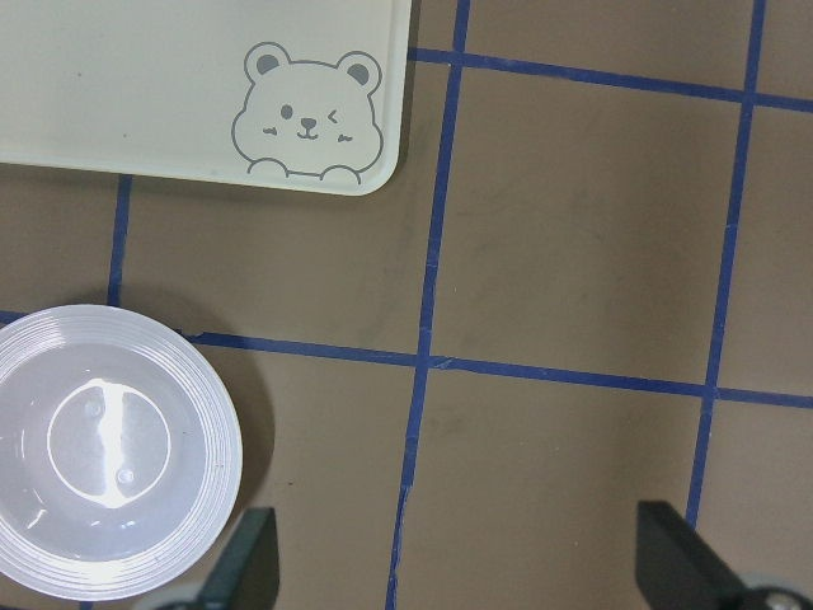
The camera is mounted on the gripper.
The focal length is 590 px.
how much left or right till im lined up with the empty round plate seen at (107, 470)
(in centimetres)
left by 25.1 cm
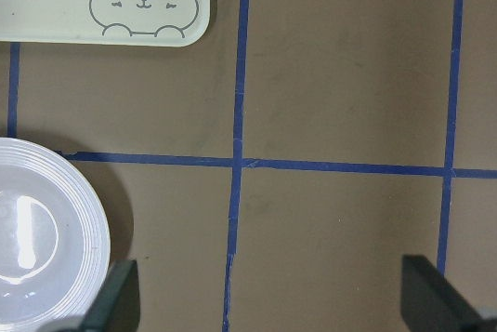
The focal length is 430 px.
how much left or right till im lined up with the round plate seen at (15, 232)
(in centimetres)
left by 25.2 cm
